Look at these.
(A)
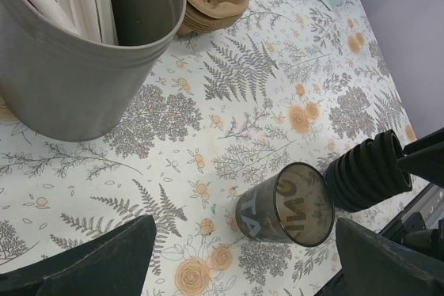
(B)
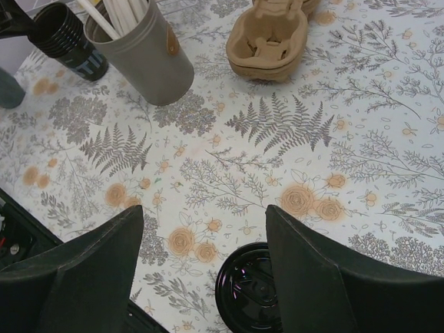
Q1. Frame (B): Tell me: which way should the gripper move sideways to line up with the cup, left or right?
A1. left

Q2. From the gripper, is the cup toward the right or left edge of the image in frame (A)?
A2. right

